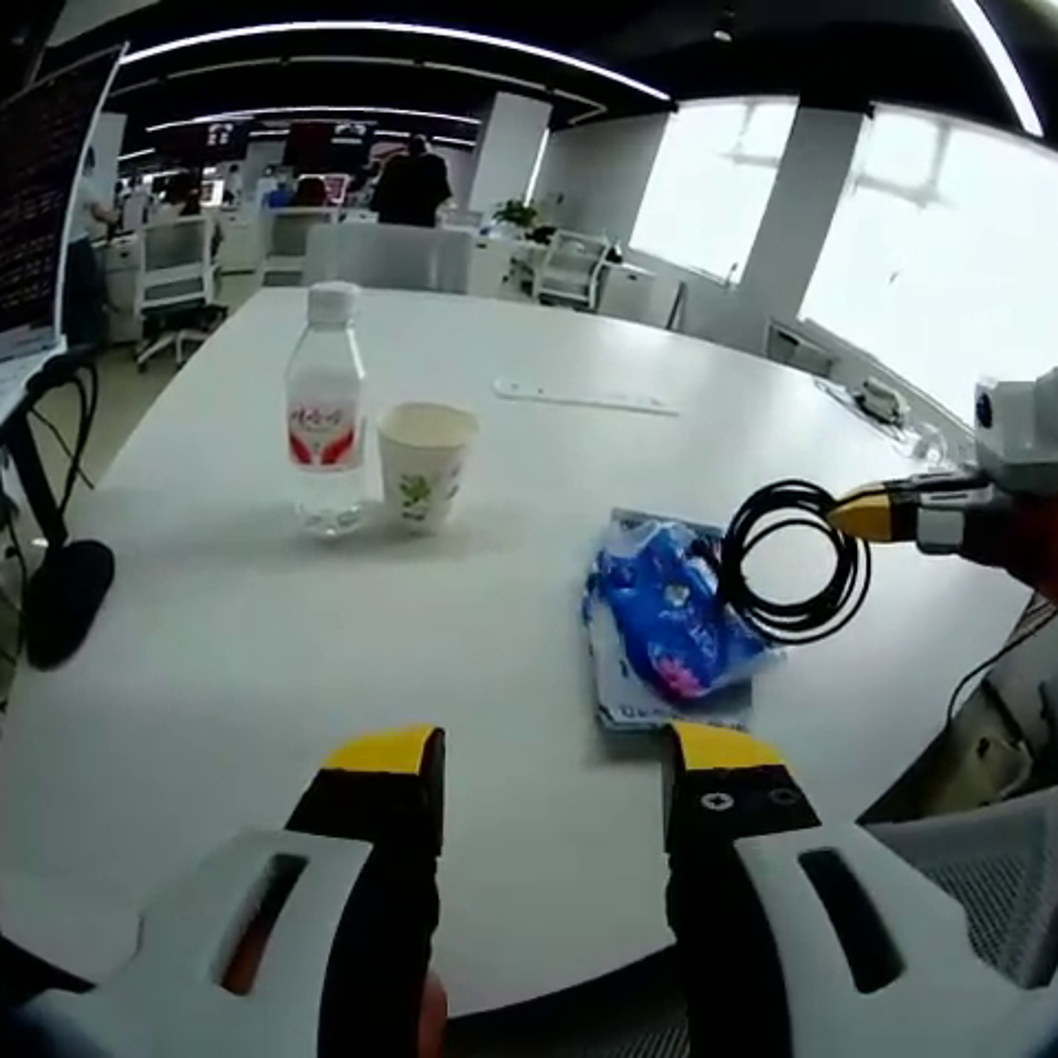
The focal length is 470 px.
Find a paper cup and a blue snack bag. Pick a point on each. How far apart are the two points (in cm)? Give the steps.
Paper cup: pixel (428, 463), depth ≈ 29.6 cm
Blue snack bag: pixel (655, 618), depth ≈ 29.8 cm
Difference in the image plane ≈ 18.0 cm
Depth difference = 29.8 − 29.6 = 0.2 cm
Distance = √(difference in the image plane² + depth difference²) = √(18.0² + 0.2²) = 18.0 cm
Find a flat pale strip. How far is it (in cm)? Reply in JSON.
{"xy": [585, 400], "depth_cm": 62.8}
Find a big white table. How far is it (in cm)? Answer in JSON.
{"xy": [232, 640], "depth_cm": 22.1}
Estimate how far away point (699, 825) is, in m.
0.070
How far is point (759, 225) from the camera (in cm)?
261.8
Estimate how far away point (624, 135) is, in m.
3.792
